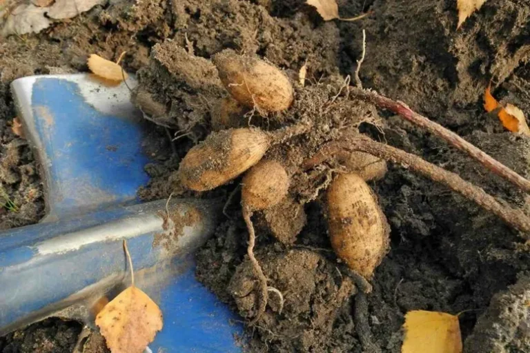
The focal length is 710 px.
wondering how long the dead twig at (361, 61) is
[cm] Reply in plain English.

Roughly 3.3 cm.

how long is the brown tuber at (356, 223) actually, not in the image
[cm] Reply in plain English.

It measures roughly 6.0 cm.

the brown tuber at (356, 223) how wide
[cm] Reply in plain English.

It measures about 3.2 cm.

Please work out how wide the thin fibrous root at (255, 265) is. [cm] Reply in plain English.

Somewhere near 0.4 cm.

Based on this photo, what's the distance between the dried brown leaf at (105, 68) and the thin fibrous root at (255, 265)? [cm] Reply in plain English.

Somewhere around 17.8 cm.

